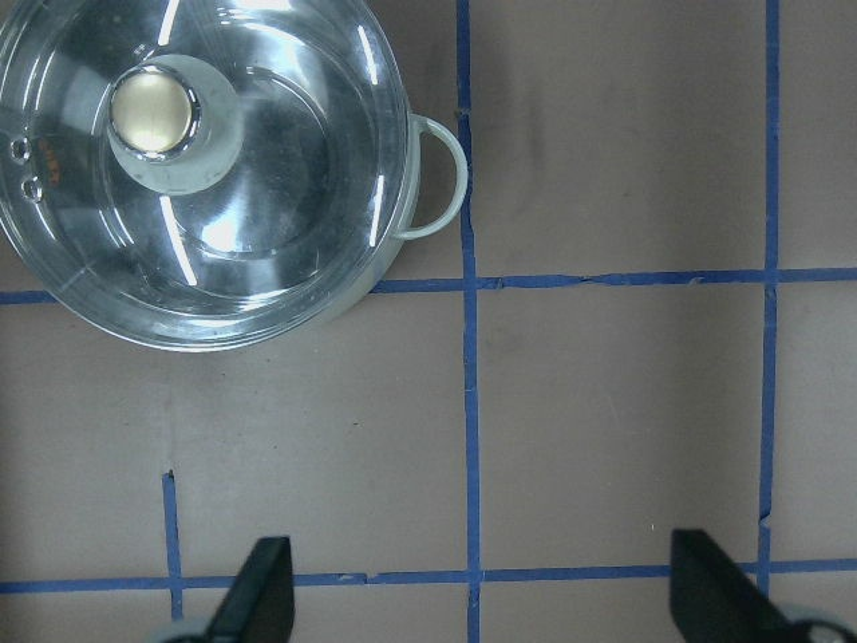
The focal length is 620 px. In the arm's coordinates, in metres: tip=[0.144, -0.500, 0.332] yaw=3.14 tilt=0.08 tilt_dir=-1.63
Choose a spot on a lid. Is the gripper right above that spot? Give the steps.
Lid: pixel (268, 202)
Spot straight below the gripper: (448, 388)
Error right in the image ≈ -0.120 m
Error up in the image ≈ 0.137 m
Image right, in the arm's axes = (cos(yaw), sin(yaw)) = (cos(3.14), sin(3.14)) = (-1.000, 0.002)
Image up, in the arm's axes = (-sin(yaw), cos(yaw)) = (-0.002, -1.000)
Move = error right * image right + error up * image up = -0.120 * (-1.000, 0.002) + 0.137 * (-0.002, -1.000) = (0.120, -0.137) m
Goal = tip + move = (0.144, -0.500) + (0.120, -0.137) = (0.264, -0.637) m
Distance to move = sqrt(0.120^2 + (-0.137)^2) = 0.182 m
Lined up (within 0.02 m)? 0.182 >= 0.02, so no
